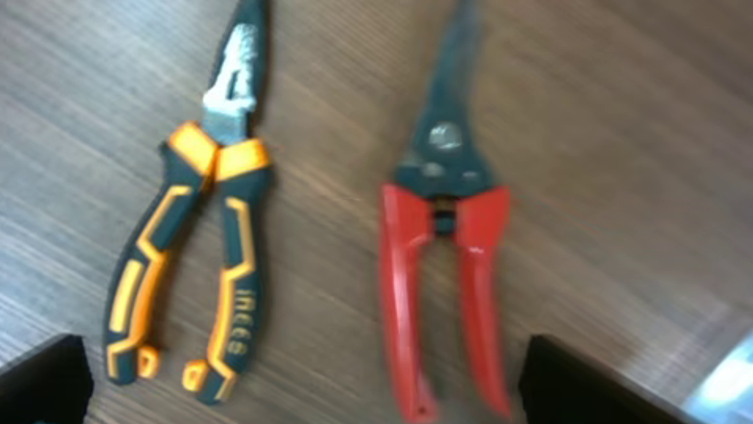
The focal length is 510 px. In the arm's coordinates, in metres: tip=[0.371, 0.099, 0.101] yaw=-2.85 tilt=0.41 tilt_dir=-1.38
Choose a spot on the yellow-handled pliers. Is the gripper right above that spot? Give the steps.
Yellow-handled pliers: at (211, 153)
Spot straight below the gripper: (296, 246)
Gap right in the picture ≈ -0.032 m
Gap up in the picture ≈ 0.038 m
Picture right, in the arm's axes = (cos(yaw), sin(yaw)) = (cos(-2.85), sin(-2.85)) = (-0.958, -0.287)
Picture up, in the arm's axes = (-sin(yaw), cos(yaw)) = (0.287, -0.958)
Move = gap right × picture right + gap up × picture up = -0.032 × (-0.958, -0.287) + 0.038 × (0.287, -0.958) = (0.042, -0.027) m
Goal = tip + move = (0.371, 0.099) + (0.042, -0.027) = (0.413, 0.072) m
Length of the move = √(0.042² + (-0.027)²) = 0.050 m
Lined up (within 0.02 m)? 0.050 ≥ 0.02, so no
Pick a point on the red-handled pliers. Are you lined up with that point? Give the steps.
Red-handled pliers: at (443, 197)
Spot straight below the gripper: (296, 246)
Gap right in the picture ≈ 0.059 m
Gap up in the picture ≈ 0.021 m
Picture right, in the arm's axes = (cos(yaw), sin(yaw)) = (cos(-2.85), sin(-2.85)) = (-0.958, -0.287)
Picture up, in the arm's axes = (-sin(yaw), cos(yaw)) = (0.287, -0.958)
Move = gap right × picture right + gap up × picture up = 0.059 × (-0.958, -0.287) + 0.021 × (0.287, -0.958) = (-0.050, -0.037) m
Goal = tip + move = (0.371, 0.099) + (-0.050, -0.037) = (0.321, 0.062) m
Length of the move = √((-0.050)² + (-0.037)²) = 0.062 m
Lined up (within 0.02 m)? 0.062 ≥ 0.02, so no
